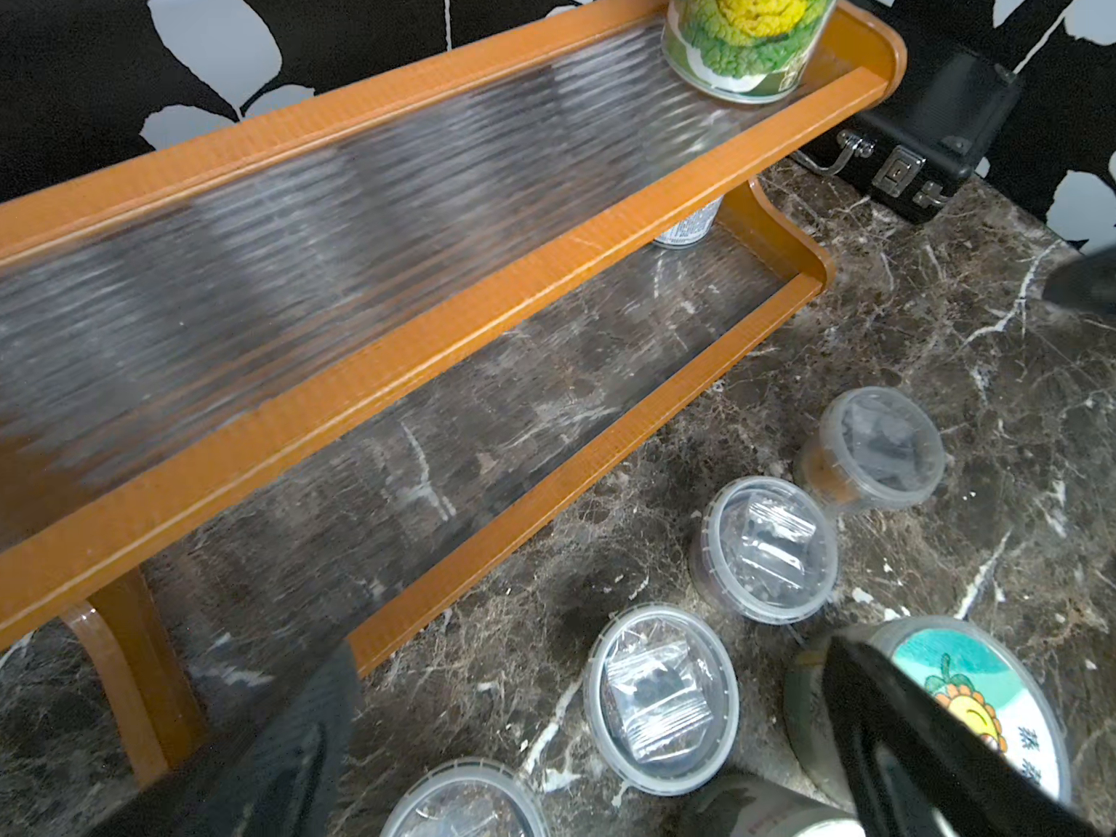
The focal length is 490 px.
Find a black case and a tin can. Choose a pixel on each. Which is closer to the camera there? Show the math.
Black case: at (916, 141), depth ~ 43.6 cm
Tin can: at (746, 14), depth ~ 23.1 cm
Depths: 23.1 < 43.6
Closer to the camera: tin can
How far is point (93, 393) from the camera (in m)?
0.155
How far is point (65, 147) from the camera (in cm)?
37.3
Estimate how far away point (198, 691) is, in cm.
24.8
